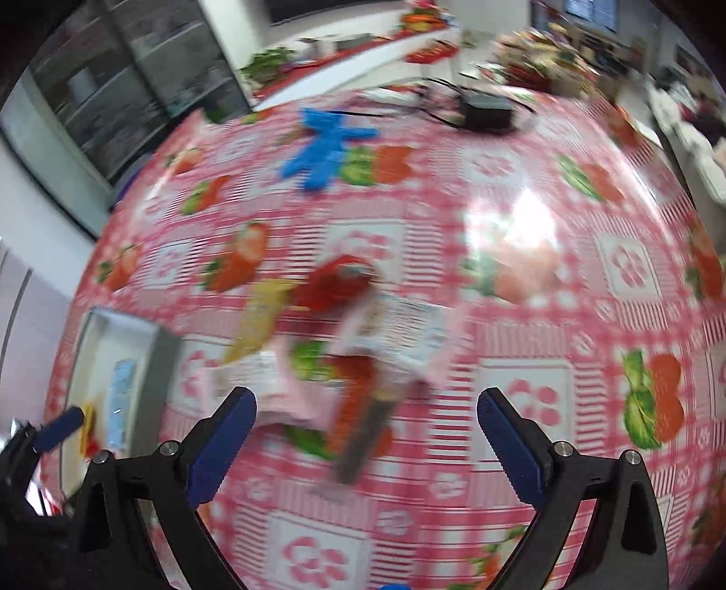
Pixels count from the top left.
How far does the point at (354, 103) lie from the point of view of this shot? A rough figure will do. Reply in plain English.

Measured from the camera, the point at (354, 103) is 36 cm away.

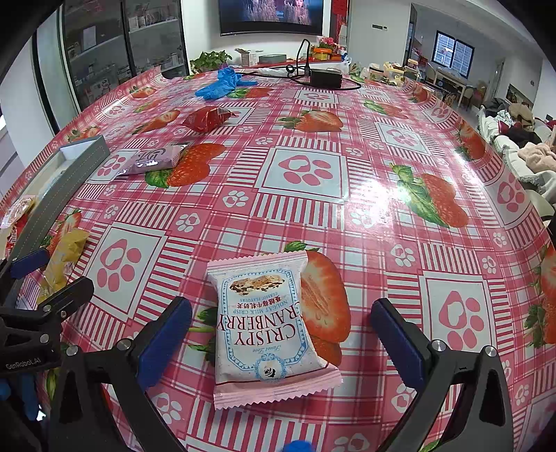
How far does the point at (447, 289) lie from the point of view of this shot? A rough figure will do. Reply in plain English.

Measured from the camera, the point at (447, 289) is 11 cm away.

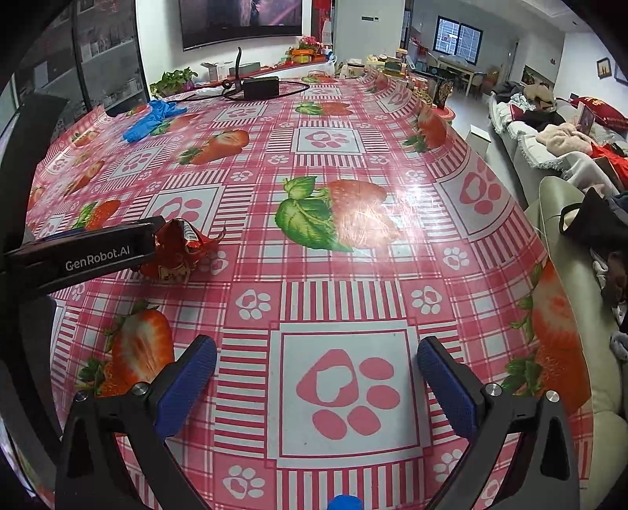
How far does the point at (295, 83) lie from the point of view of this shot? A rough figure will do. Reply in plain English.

Measured from the camera, the point at (295, 83) is 42 cm away.

